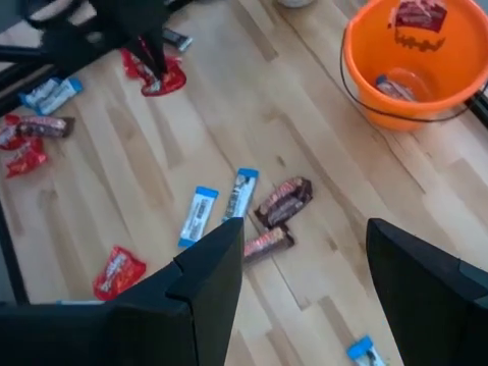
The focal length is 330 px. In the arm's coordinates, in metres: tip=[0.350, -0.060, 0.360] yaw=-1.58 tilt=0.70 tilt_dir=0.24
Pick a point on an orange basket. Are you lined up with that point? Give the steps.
Orange basket: at (421, 41)
Spot straight below the gripper: (344, 275)
Gap right in the picture ≈ 0.124 m
Gap up in the picture ≈ 0.311 m
Picture right, in the arm's axes = (cos(yaw), sin(yaw)) = (cos(-1.58), sin(-1.58)) = (-0.009, -1.000)
Picture up, in the arm's axes = (-sin(yaw), cos(yaw)) = (1.000, -0.009)
Move = gap right × picture right + gap up × picture up = 0.124 × (-0.009, -1.000) + 0.311 × (1.000, -0.009) = (0.310, -0.127) m
Goal = tip + move = (0.350, -0.060) + (0.310, -0.127) = (0.660, -0.187) m
Distance to move = √(0.310² + (-0.127)²) = 0.335 m
Lined up (within 0.02 m)? 0.335 ≥ 0.02, so no
